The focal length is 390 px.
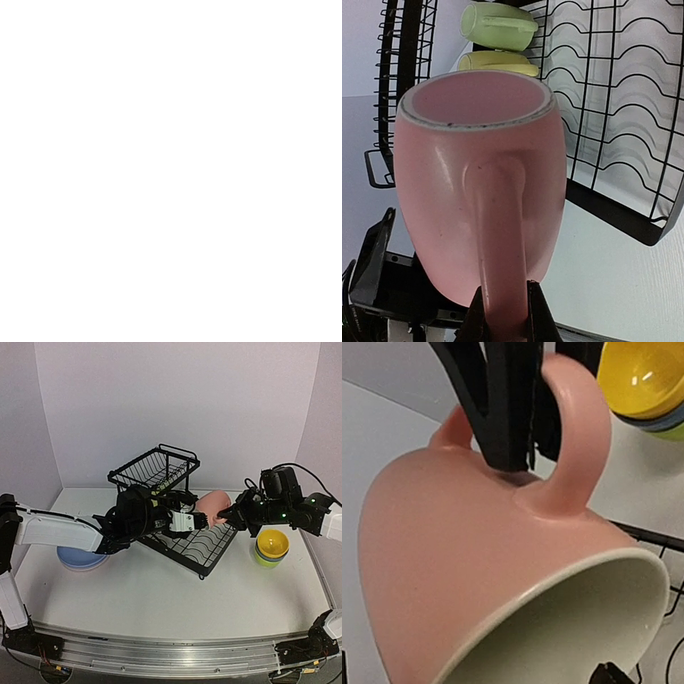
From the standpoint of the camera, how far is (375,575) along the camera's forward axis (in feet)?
0.313

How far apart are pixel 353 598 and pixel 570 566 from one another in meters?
0.529

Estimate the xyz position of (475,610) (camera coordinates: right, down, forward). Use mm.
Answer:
(-7, 18, 69)

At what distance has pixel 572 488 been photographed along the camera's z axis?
0.082 m

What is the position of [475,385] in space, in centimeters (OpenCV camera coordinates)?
(-0.9, -3.3, 9.7)

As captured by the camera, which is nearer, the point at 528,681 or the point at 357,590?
the point at 528,681

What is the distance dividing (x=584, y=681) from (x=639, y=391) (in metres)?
0.291

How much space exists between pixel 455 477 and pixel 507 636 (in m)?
0.056

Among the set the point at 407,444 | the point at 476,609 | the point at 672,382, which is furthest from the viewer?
the point at 407,444

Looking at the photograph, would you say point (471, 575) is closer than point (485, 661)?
Yes

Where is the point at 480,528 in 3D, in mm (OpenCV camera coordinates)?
(-7, 3, 84)

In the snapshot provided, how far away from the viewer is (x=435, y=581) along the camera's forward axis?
0.078 meters

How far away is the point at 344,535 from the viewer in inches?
21.93

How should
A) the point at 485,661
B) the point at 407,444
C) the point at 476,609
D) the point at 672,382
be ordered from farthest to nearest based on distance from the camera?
1. the point at 407,444
2. the point at 672,382
3. the point at 485,661
4. the point at 476,609

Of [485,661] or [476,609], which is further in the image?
[485,661]

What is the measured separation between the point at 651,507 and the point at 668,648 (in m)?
0.150

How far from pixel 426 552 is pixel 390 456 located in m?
0.617

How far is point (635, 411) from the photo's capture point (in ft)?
0.997

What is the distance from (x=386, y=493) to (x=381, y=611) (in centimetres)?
4.1

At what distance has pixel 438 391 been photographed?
687mm

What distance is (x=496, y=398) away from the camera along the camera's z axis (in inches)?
3.40

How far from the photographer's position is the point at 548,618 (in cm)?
12.5

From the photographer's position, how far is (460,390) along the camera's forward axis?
9.8 cm
